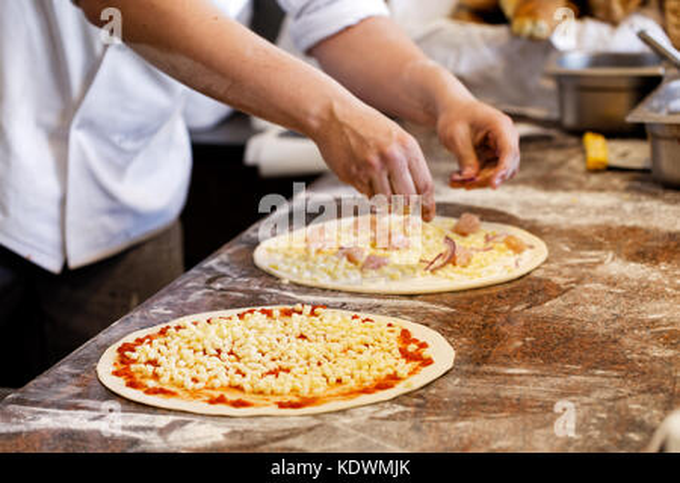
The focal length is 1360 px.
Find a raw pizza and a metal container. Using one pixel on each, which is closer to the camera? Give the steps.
Raw pizza: at (275, 363), depth: about 124.5 cm
Metal container: at (603, 88), depth: about 207.1 cm
Compare the depths: 124.5 < 207.1
Closer: raw pizza
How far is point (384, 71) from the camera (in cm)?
168.7
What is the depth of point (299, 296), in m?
1.428
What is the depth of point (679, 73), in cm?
186.2
